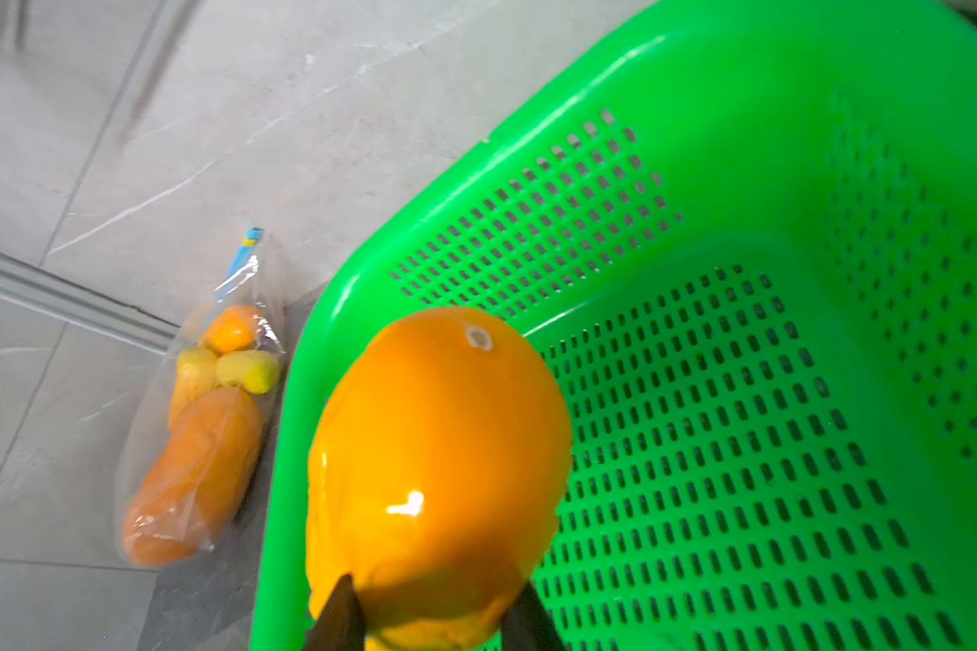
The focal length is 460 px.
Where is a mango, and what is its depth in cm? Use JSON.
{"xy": [433, 462], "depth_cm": 8.1}
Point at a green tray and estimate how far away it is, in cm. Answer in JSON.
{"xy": [806, 205], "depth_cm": 17.3}
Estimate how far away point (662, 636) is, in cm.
17.1
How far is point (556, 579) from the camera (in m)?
0.205
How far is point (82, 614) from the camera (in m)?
0.534
